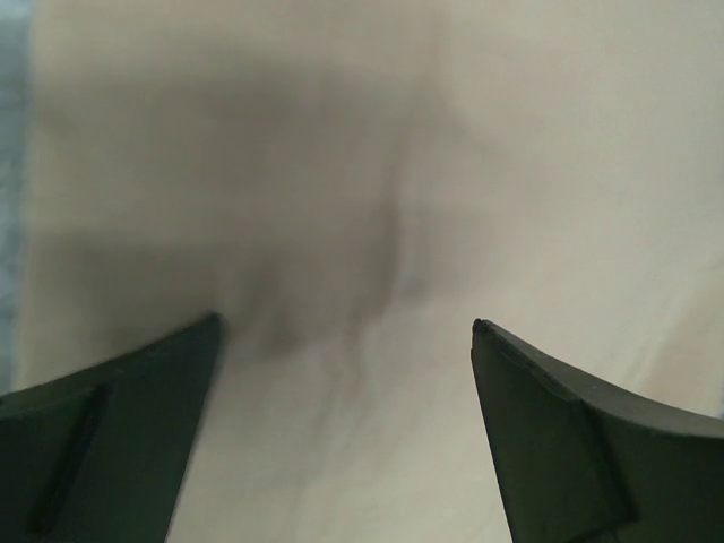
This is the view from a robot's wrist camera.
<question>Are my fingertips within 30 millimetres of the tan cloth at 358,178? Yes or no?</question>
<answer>no</answer>
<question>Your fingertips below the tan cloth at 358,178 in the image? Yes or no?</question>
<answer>yes</answer>
